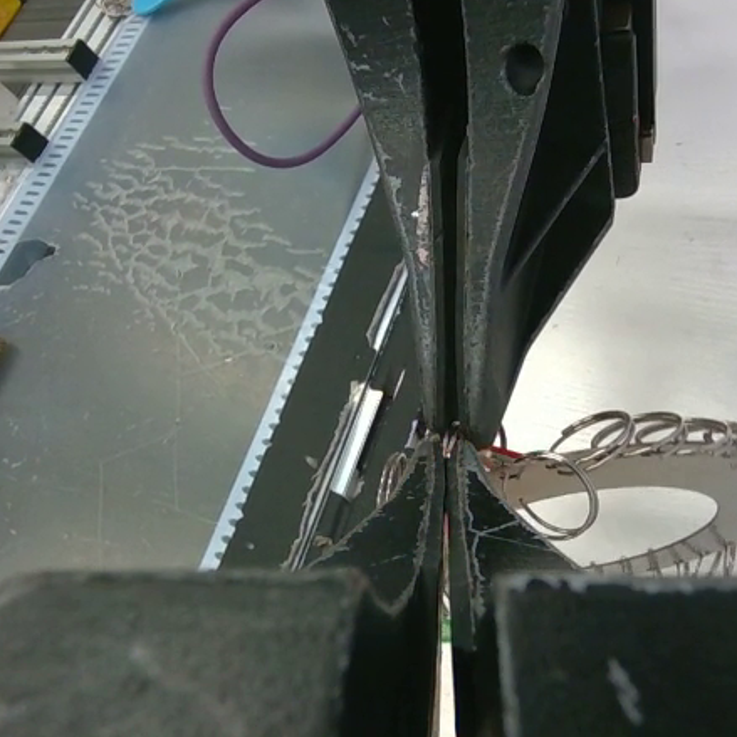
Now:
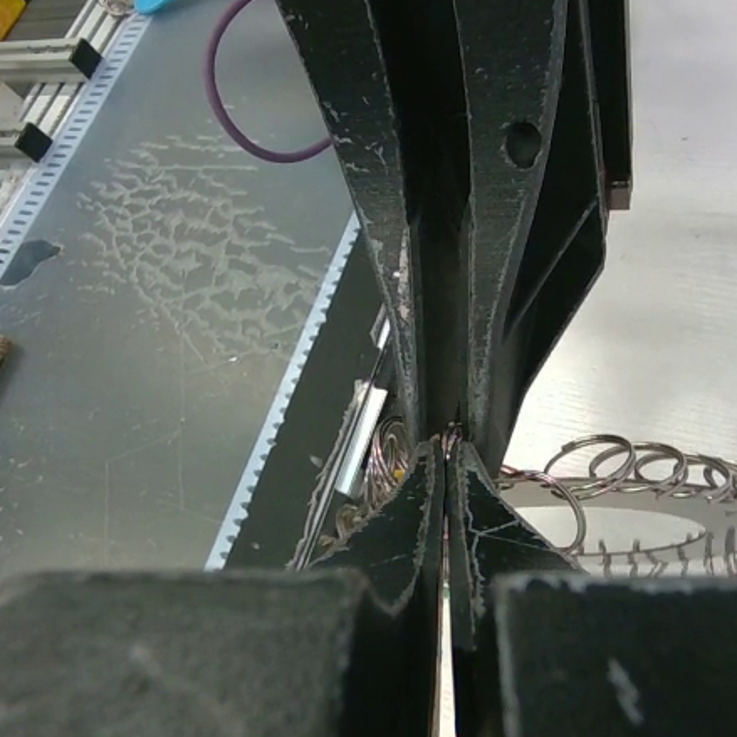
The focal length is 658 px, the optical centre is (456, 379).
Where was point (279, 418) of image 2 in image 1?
[275, 419]
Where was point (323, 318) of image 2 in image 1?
[319, 319]
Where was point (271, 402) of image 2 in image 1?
[266, 402]
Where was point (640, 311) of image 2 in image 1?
[635, 314]
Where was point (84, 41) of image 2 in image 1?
[81, 41]
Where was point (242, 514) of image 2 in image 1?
[237, 514]
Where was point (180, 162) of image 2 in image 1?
[177, 163]
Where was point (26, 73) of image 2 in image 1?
[22, 73]
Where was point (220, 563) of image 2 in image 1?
[215, 563]
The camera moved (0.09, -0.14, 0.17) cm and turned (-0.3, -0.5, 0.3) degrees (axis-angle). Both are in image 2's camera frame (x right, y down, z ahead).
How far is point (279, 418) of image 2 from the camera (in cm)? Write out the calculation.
Same point in image 1: (275, 419)
Lens distortion: small
With the camera's turn undone = (275, 419) rotated by (0.3, 0.5, -0.3) degrees = (281, 416)
Shift in x = 281 - 279 = 2 px, too small to triangulate
Estimated depth ~ 43.2 cm
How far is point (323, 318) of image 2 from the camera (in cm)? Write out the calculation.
Same point in image 1: (319, 319)
Lens distortion: small
With the camera's turn undone = (319, 319) rotated by (0.3, 0.5, -0.3) degrees = (325, 316)
Shift in x = 325 - 323 = 2 px, too small to triangulate
Estimated depth ~ 45.2 cm
